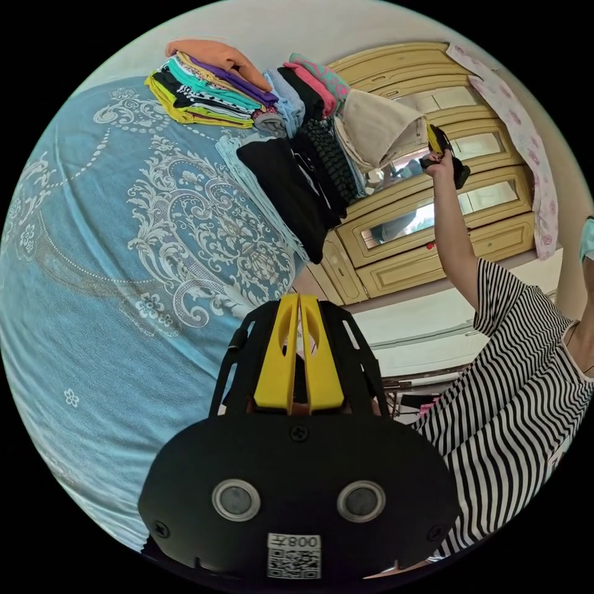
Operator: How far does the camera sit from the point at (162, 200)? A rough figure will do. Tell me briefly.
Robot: The point at (162, 200) lies at roughly 24 cm from the camera.
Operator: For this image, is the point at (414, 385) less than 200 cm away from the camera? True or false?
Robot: True
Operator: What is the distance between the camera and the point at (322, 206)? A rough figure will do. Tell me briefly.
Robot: From the viewpoint of this photo, the point at (322, 206) is 65 cm away.
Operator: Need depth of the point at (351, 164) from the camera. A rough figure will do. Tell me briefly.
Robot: The point at (351, 164) appears at a camera distance of 64 cm.
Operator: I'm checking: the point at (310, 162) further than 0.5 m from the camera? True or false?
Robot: True
